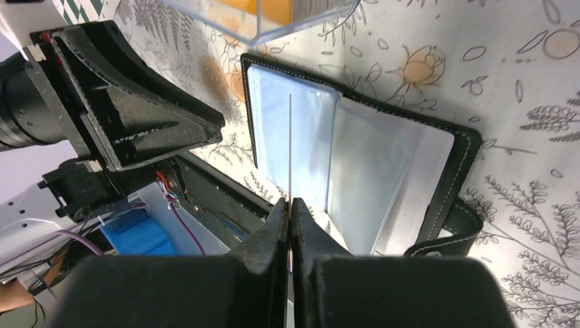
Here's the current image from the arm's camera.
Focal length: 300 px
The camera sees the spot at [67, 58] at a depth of 7.3 inches.
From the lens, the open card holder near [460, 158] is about 5.2 inches away.
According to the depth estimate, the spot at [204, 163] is 14.6 inches from the camera.
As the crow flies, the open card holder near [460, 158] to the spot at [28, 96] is 10.8 inches.
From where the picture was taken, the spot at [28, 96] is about 8.0 inches away.
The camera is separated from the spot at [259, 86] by 7.9 inches.
